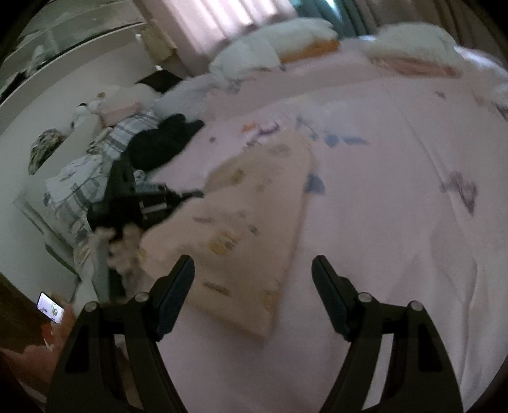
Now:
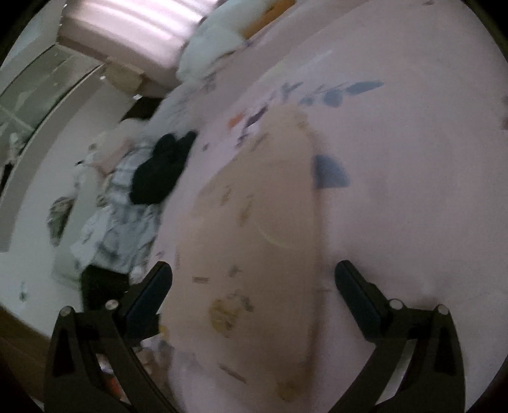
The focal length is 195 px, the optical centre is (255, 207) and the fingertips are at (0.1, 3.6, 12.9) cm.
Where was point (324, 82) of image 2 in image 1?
[330, 127]
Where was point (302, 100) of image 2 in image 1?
[309, 133]
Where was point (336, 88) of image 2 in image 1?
[336, 135]
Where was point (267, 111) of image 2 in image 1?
[278, 131]
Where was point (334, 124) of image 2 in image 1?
[326, 158]
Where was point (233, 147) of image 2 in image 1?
[241, 148]
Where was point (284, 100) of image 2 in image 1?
[296, 128]
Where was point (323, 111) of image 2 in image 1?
[322, 147]
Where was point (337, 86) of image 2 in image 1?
[338, 134]
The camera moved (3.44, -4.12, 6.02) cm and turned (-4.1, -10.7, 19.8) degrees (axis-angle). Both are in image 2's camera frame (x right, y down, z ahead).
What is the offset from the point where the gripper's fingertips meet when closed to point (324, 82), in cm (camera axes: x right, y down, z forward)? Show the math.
In image 1: (330, 127)
Lens distortion: too large to triangulate
Depth ≈ 18.6 cm
Right of the camera ≈ 8.3 cm
Down from the camera ≈ -14.7 cm
From the fingertips = (right, down, depth) - fingertips = (8.3, -14.7, 18.6) - (0.1, 3.6, 12.9) = (8.2, -18.3, 5.7) cm
Is that point where the fingertips would close? no
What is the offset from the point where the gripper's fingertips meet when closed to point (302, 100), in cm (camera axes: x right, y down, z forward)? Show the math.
In image 1: (309, 133)
Lens distortion: too large to triangulate
Depth ≈ 20.6 cm
Right of the camera ≈ 5.7 cm
Down from the camera ≈ -12.9 cm
From the fingertips = (right, down, depth) - fingertips = (5.7, -12.9, 20.6) - (0.1, 3.6, 12.9) = (5.6, -16.5, 7.7) cm
Is that point where the fingertips would close? no
